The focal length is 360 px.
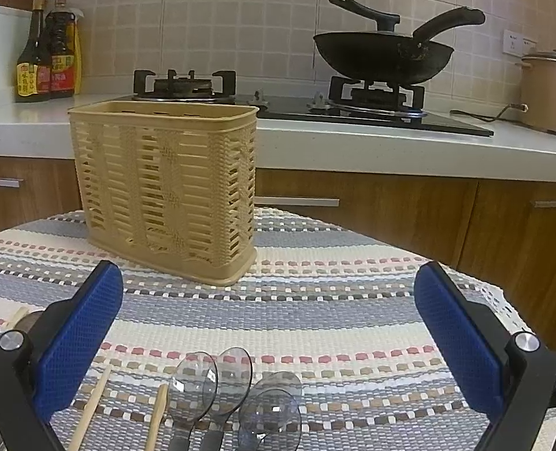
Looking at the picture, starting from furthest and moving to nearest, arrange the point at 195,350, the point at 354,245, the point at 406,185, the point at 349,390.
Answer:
the point at 406,185 > the point at 354,245 > the point at 195,350 > the point at 349,390

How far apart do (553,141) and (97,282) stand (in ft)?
2.90

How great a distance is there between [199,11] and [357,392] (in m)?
0.99

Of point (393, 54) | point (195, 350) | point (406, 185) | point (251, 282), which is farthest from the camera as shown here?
point (393, 54)

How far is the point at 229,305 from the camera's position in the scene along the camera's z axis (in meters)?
0.29

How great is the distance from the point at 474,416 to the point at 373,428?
6.8 cm

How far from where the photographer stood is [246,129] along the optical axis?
0.27 metres

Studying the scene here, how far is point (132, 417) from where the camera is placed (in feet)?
0.59

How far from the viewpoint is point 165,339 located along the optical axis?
244mm

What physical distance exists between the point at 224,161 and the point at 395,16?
2.096 ft

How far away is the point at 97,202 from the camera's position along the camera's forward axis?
0.33 m

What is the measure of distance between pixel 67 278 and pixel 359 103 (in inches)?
24.44

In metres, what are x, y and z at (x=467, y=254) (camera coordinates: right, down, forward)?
(0.317, 0.059, 0.540)

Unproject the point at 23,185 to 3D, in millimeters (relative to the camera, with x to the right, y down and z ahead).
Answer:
(-397, -46, 452)

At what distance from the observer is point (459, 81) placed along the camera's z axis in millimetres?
963

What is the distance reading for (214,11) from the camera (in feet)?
2.81

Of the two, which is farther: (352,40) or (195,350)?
(352,40)

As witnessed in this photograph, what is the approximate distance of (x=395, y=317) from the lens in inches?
10.81

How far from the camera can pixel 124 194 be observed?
30.1cm

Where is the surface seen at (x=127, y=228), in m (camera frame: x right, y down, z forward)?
(-0.143, 0.007, 0.318)

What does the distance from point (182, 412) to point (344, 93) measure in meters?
0.73

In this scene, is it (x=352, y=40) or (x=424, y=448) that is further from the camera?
(x=352, y=40)

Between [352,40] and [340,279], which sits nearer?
[340,279]
